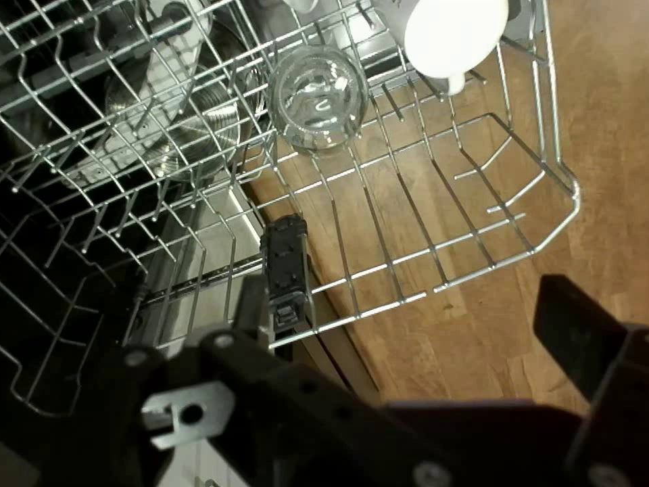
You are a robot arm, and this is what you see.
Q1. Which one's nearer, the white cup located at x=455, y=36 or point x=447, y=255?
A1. The white cup located at x=455, y=36 is closest.

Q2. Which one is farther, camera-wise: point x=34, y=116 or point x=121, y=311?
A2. I'd go with point x=121, y=311.

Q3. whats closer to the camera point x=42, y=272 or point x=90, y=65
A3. Point x=90, y=65 is nearer the lens.

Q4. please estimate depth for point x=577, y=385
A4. 140 mm, roughly.

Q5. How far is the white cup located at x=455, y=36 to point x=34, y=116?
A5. I'd say 394 mm.

